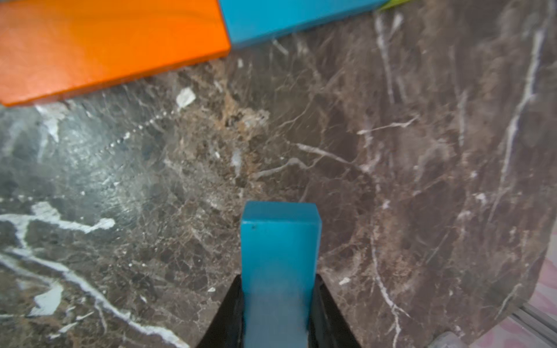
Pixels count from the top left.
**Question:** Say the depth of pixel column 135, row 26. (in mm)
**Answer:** 77 mm

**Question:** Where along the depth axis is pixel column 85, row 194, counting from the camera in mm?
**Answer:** 101 mm

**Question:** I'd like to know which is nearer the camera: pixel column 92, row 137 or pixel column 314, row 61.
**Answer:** Pixel column 92, row 137

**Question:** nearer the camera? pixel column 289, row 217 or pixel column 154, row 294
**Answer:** Pixel column 289, row 217

